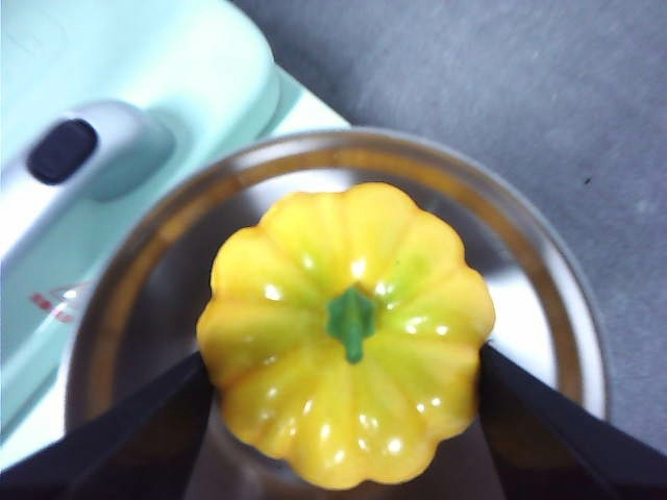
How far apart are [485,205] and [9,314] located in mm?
172

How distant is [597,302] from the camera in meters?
0.29

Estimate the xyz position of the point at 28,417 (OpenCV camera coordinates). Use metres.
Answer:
(-0.135, 0.073, 0.202)

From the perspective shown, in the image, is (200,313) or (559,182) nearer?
(200,313)

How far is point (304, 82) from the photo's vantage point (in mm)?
289

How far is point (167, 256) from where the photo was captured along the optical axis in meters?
0.14

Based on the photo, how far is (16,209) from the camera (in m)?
0.14

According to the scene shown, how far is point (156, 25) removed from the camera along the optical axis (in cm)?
19.1

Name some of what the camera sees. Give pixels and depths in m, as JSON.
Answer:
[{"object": "pumpkin", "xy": [348, 333], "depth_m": 0.098}]

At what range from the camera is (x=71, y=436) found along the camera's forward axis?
0.262 ft

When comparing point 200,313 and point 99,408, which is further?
point 200,313

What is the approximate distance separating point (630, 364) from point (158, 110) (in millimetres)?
294

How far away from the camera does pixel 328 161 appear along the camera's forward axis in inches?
5.52

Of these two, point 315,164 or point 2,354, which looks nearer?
point 315,164

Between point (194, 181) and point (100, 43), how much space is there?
101 mm

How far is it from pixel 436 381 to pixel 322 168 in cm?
7.2

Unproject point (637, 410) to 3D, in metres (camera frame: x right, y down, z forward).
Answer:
(0.178, 0.098, 0.284)

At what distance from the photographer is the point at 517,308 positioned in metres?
0.14
